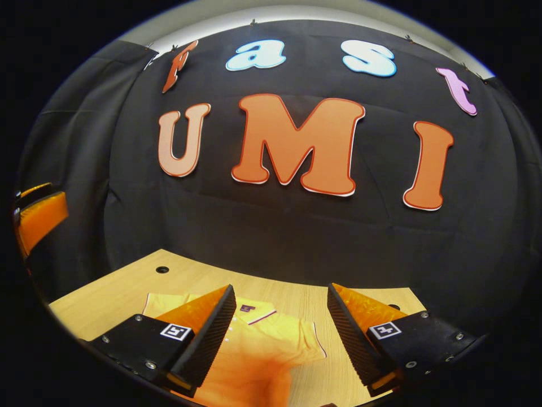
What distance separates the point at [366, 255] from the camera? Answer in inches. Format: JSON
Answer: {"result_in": 20.3}
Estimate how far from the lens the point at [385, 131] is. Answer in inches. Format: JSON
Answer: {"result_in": 16.4}
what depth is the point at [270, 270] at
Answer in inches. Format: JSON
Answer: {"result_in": 24.5}
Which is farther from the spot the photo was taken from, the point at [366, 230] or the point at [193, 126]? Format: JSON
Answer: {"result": "point at [193, 126]"}
